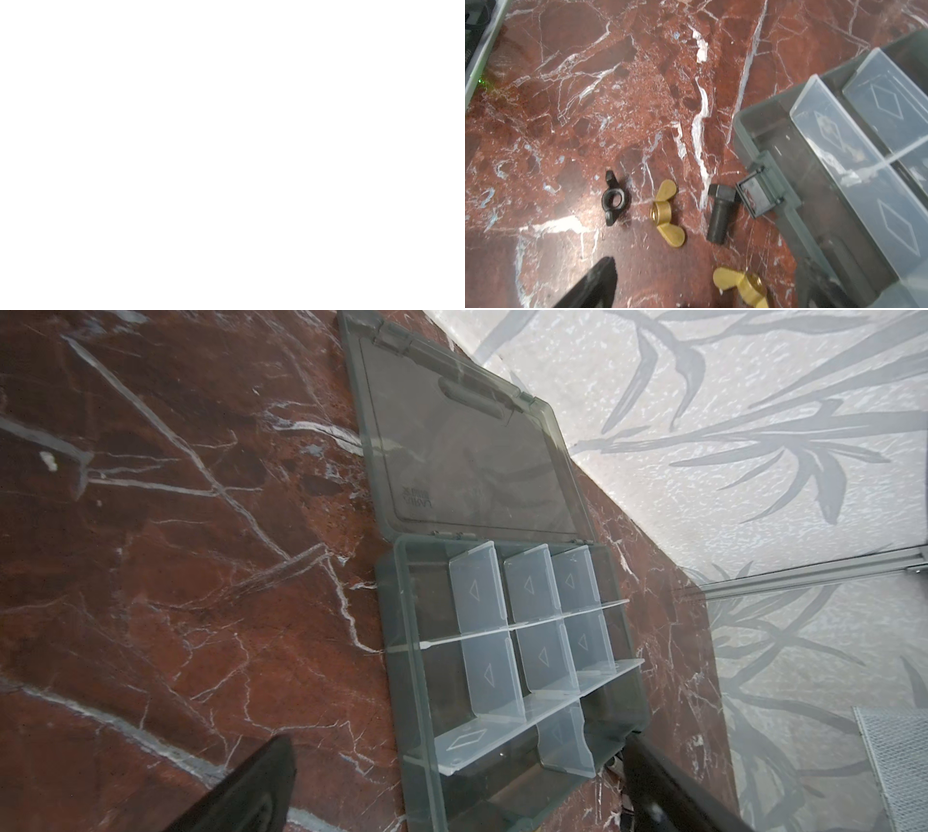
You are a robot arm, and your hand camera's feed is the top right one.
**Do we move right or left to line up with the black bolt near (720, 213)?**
Pretty sure it's right.

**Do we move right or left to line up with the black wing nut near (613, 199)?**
Pretty sure it's left.

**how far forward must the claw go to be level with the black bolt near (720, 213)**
70 millimeters forward.

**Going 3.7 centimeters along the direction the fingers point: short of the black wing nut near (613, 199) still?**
yes

